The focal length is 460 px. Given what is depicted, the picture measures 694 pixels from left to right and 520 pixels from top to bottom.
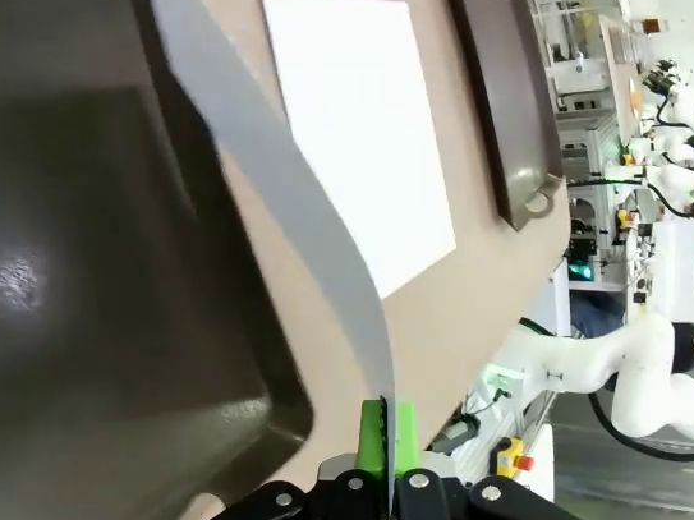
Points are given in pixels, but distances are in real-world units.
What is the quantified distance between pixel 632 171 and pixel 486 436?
1767 millimetres

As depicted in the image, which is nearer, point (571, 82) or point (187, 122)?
point (187, 122)

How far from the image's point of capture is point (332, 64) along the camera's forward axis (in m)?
0.392

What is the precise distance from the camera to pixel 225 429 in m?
0.315

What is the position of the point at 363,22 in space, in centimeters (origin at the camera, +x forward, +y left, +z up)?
(42.1, -1.5, 23.8)

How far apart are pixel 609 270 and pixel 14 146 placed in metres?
2.612

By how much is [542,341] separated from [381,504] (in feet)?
2.884

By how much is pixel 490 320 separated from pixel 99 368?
0.530 metres

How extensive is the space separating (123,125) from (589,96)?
4.188m

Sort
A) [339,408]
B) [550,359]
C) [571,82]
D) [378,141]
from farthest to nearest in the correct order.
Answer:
[571,82]
[550,359]
[378,141]
[339,408]

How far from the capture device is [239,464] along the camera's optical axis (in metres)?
0.319

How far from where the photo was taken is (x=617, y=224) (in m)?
2.139

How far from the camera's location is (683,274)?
193.6cm

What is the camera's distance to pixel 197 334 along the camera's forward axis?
299 millimetres

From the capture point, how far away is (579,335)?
250.7cm

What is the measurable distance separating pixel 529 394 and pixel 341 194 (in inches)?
28.24

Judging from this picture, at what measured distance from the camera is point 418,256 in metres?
0.498

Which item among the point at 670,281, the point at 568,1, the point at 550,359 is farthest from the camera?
the point at 568,1

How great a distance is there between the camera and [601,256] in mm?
2227

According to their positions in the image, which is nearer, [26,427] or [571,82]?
[26,427]

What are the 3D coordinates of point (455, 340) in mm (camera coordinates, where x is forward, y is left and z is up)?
(567, -137, -101)

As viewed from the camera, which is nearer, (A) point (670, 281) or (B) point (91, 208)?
(B) point (91, 208)

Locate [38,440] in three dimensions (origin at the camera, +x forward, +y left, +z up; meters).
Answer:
(0.214, 0.182, -0.103)
